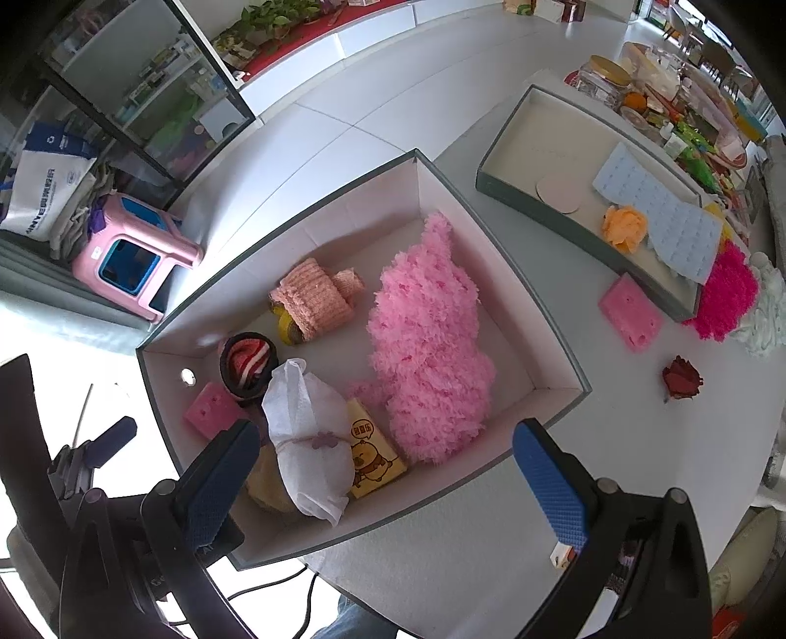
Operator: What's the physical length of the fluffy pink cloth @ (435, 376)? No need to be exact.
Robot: around 15 centimeters
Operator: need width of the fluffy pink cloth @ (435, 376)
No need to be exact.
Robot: around 8 centimeters
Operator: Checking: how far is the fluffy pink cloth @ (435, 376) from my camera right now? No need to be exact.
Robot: around 19 centimeters
